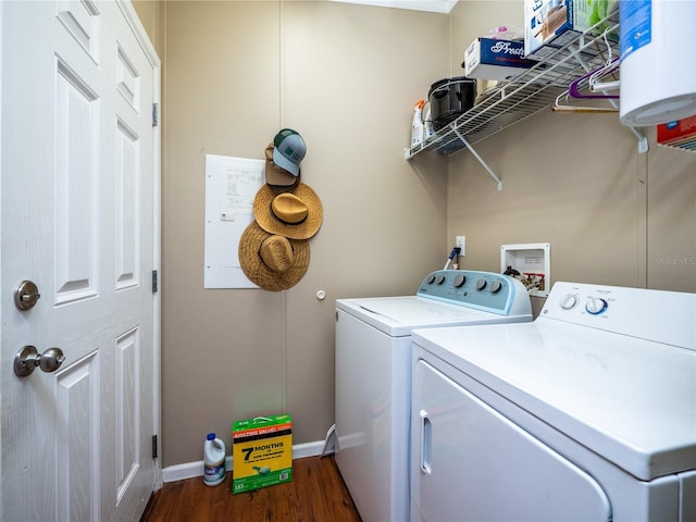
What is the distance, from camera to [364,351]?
4.23ft

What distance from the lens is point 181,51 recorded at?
1657 millimetres

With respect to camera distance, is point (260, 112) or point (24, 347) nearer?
point (24, 347)

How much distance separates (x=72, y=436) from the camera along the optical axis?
87 centimetres

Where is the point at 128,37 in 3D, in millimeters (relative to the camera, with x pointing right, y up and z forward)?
(-870, 887, 1239)

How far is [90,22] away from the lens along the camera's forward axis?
0.97m

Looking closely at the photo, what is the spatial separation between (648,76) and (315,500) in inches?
75.2

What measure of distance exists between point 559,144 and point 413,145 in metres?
0.80

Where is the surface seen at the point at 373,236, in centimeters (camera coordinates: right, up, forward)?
(16, 15, 195)

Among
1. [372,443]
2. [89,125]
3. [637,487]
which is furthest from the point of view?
[372,443]

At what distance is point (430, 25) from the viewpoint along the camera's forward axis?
2.02 metres

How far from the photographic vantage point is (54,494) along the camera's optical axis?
0.79 m

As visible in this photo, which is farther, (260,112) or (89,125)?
(260,112)

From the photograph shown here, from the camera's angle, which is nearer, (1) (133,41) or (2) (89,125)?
(2) (89,125)

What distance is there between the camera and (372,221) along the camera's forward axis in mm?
1945

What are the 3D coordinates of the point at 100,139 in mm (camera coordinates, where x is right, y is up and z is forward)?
(-804, 394, 1015)

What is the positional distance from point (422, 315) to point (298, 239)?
2.88 feet

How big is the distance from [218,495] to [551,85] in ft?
7.63

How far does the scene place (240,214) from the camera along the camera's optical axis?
1.72 metres

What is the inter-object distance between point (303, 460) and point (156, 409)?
2.81 feet

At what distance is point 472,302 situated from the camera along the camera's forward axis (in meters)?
1.37

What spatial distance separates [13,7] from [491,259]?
187 cm

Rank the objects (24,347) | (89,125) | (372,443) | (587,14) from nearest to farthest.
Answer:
(24,347) → (587,14) → (89,125) → (372,443)
